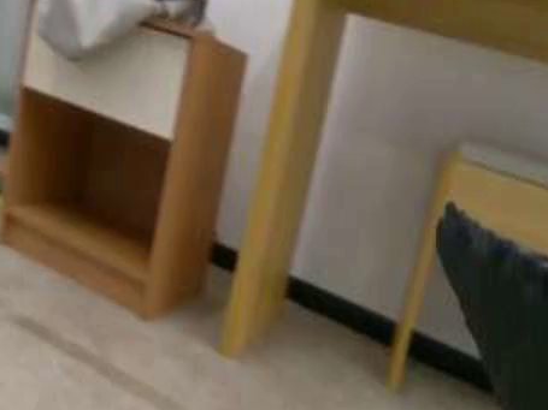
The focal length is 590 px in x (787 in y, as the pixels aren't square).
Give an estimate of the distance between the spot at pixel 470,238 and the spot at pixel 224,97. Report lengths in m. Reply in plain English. The spot at pixel 224,97 lies at a distance from the spot at pixel 470,238 of about 1.2 m.
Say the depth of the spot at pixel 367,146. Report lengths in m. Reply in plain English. From where the picture was taken, the spot at pixel 367,146 is about 1.6 m away.
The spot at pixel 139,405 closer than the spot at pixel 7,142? yep
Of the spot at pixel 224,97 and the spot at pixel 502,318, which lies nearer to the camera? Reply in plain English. In the depth comparison of the spot at pixel 224,97 and the spot at pixel 502,318, the closer one is the spot at pixel 502,318.
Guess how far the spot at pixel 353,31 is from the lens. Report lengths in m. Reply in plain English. In this image, the depth of the spot at pixel 353,31 is roughly 1.6 m.
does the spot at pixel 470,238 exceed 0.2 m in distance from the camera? nope
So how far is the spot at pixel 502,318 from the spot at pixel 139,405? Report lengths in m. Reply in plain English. The distance of the spot at pixel 502,318 from the spot at pixel 139,405 is about 0.8 m.
